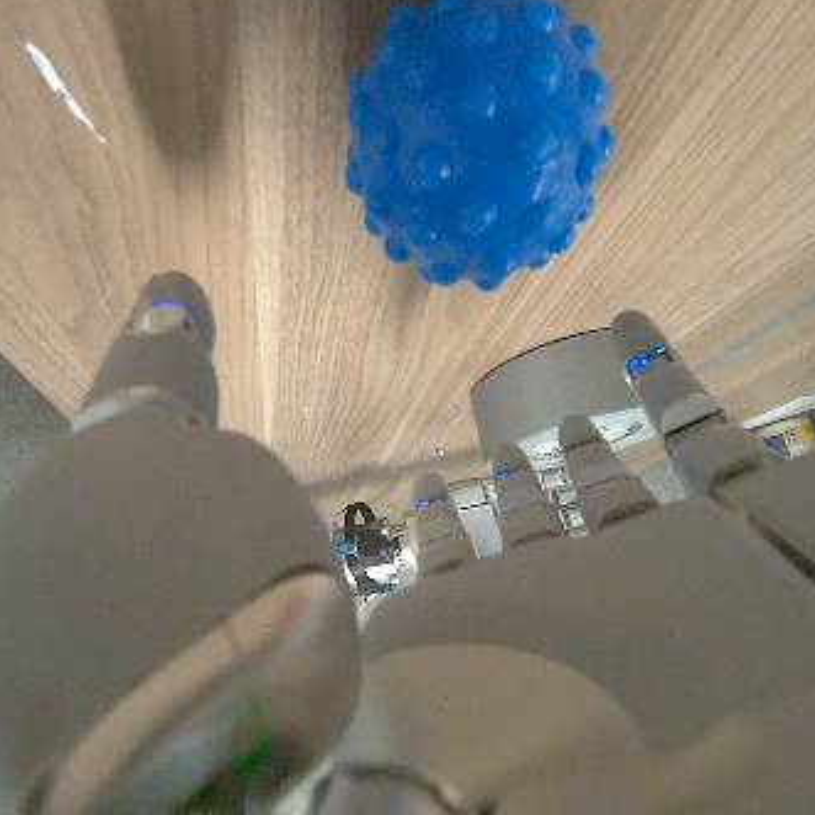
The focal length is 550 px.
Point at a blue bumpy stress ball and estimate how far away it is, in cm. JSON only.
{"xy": [478, 92], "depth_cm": 10.4}
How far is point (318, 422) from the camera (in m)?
0.394
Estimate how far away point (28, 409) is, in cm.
94.6
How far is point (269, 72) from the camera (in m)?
0.138
